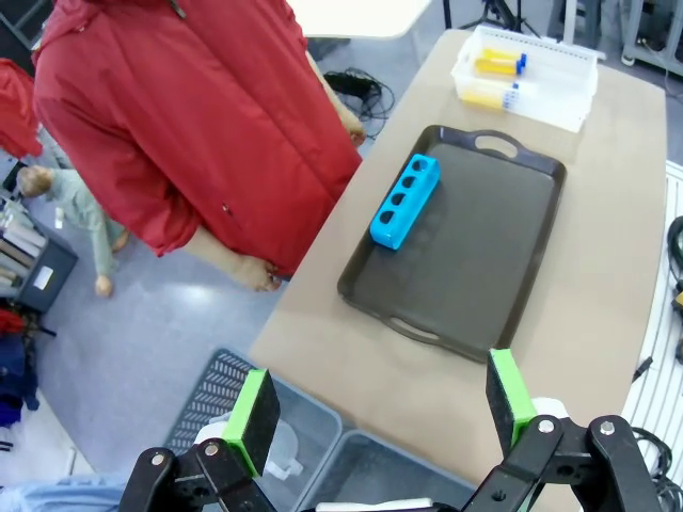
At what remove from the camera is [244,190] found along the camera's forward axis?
2.136 feet

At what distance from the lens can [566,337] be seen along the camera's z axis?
521mm

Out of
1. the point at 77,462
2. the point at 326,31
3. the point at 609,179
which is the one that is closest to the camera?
the point at 609,179

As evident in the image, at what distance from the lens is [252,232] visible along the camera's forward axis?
73.4 centimetres

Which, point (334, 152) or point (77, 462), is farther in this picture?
point (77, 462)

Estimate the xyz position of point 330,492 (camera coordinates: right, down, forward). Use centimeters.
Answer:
(-1.9, 31.6, 46.9)

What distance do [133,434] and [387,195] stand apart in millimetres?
1806

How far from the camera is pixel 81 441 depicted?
1.710 metres

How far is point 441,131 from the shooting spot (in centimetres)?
71.6

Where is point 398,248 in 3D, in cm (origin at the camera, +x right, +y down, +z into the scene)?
(9.2, -2.4, 65.3)

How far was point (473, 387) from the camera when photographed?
534 millimetres

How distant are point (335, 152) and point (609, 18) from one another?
95.33 inches

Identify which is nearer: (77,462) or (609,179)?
(609,179)

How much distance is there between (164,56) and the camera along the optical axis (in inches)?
17.56

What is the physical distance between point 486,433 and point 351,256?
1.153ft

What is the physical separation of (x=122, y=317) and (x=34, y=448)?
1.235m

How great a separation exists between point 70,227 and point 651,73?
420.4 centimetres

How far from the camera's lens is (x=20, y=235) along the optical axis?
1865 millimetres

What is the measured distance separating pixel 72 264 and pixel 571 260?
2.860 metres

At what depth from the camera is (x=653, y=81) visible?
1.572 m

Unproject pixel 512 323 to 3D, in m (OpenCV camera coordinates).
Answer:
(0.250, 0.091, 0.535)

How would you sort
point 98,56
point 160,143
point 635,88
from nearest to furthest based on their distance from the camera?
point 98,56 → point 160,143 → point 635,88

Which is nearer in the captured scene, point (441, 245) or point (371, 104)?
point (441, 245)
